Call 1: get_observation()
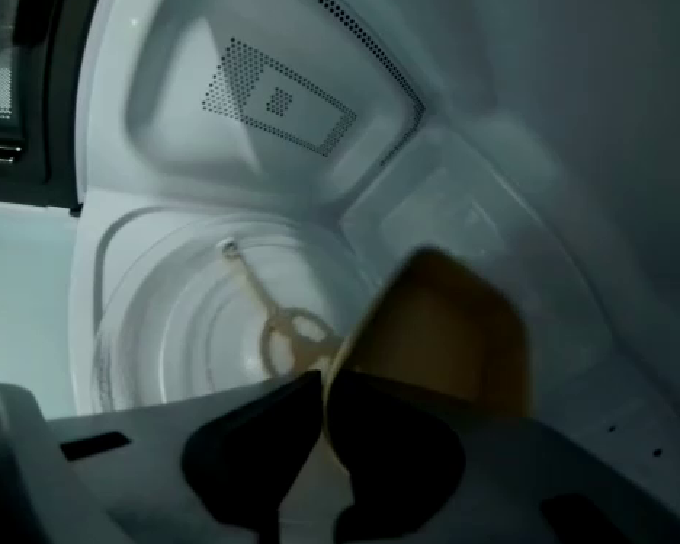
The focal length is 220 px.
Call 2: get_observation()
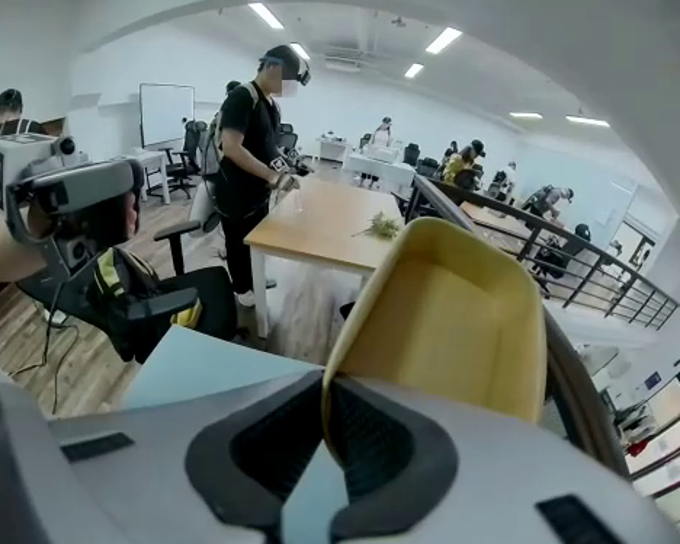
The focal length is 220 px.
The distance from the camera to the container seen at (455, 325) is 15.3cm.
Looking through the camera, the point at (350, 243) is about 103.0cm away.
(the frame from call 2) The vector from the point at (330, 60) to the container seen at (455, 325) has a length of 613.7cm.
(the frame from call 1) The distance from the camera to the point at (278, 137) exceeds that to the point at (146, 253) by 5.9cm.
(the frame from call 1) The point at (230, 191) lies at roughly 17.2cm from the camera.
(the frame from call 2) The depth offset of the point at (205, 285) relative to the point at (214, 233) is -117.9cm.
